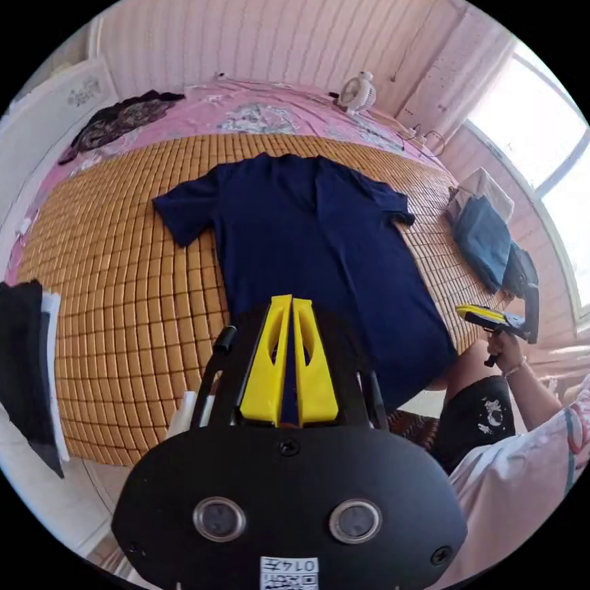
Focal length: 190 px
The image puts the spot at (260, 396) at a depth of 6.5 centimetres.
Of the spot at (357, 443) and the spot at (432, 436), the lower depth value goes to the spot at (357, 443).
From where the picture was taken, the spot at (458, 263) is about 48.2 centimetres away.
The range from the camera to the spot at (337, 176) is 46.6 centimetres.
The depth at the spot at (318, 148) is 52.0 centimetres.
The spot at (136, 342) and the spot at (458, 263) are 82.9 centimetres apart.
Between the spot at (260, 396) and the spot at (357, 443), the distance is 3.7 centimetres.
